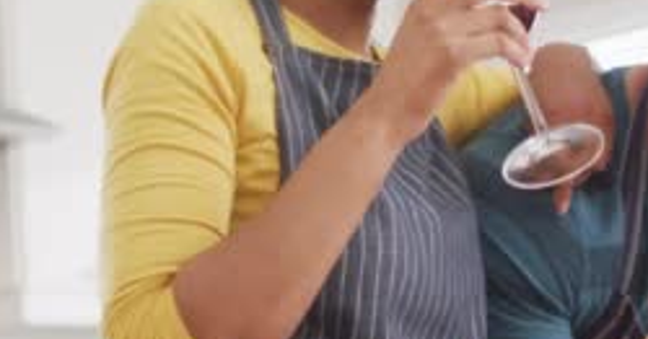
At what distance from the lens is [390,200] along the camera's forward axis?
116 centimetres

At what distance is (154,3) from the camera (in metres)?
1.16

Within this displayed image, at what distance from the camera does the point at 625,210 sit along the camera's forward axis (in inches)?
51.0

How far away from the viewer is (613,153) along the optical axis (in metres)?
1.32

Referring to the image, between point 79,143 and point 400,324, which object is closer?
point 400,324

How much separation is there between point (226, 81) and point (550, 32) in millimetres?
3276

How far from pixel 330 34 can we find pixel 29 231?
2319 mm

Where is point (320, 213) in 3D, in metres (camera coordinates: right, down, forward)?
(0.00, 0.03, 1.03)

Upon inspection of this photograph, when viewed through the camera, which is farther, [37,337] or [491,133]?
[37,337]

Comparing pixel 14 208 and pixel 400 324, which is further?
pixel 14 208

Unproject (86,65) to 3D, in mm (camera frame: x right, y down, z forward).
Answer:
(-524, -229, 3678)

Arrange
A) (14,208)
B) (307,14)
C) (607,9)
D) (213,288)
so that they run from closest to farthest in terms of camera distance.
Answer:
1. (213,288)
2. (307,14)
3. (14,208)
4. (607,9)

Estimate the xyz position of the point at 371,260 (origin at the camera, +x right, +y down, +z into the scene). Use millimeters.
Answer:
(32, 60, 1113)

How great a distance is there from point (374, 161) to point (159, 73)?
0.50 ft

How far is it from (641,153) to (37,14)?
2461 mm

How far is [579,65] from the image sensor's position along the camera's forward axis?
1.44 m

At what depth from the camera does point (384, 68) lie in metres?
1.11

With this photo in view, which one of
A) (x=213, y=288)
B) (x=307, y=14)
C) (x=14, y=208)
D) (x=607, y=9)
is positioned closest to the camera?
(x=213, y=288)

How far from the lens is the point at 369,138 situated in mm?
1064

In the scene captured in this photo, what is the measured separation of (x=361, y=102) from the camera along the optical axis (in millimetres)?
1088

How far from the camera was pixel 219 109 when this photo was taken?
3.60 ft

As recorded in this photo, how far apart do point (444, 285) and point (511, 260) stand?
0.09m

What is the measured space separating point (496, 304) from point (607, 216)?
139 mm
